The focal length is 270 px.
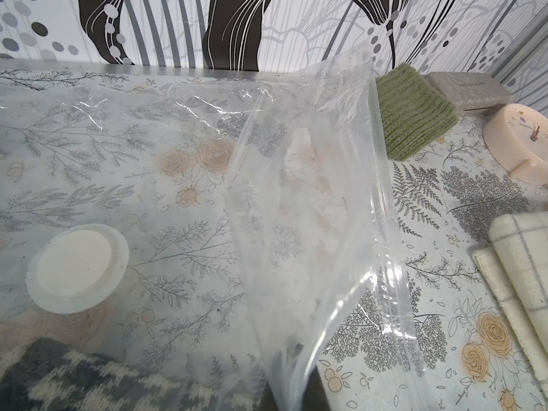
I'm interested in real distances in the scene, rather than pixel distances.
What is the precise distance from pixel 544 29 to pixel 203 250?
63.7 cm

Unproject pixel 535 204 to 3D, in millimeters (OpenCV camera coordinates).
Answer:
(372, -1, 370)

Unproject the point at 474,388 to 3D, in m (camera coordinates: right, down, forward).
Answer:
(0.176, 0.150, 0.232)

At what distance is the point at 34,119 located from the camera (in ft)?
0.861

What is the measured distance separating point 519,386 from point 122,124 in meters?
0.443

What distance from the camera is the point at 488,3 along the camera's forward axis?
396 mm

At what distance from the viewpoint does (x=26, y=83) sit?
279mm

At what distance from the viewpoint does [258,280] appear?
235 mm

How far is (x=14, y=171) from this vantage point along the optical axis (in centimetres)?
23.6

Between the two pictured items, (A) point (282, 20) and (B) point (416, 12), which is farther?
(B) point (416, 12)

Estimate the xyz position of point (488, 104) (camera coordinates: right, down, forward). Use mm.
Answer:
(338, -149, 415)

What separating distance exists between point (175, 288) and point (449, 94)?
0.427 meters

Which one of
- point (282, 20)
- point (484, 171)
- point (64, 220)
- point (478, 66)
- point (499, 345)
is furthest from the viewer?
point (478, 66)

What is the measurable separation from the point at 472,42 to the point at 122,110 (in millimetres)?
544

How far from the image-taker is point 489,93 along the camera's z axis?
41.8 cm

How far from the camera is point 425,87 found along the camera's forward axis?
348 millimetres

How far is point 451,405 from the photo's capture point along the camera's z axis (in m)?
0.222

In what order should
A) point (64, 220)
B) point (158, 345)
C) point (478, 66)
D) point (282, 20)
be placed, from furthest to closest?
1. point (478, 66)
2. point (282, 20)
3. point (64, 220)
4. point (158, 345)

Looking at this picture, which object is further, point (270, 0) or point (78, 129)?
point (270, 0)

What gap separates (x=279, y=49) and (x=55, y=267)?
33.7cm

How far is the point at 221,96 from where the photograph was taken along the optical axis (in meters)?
0.329

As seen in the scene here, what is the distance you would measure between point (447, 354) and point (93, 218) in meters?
0.324
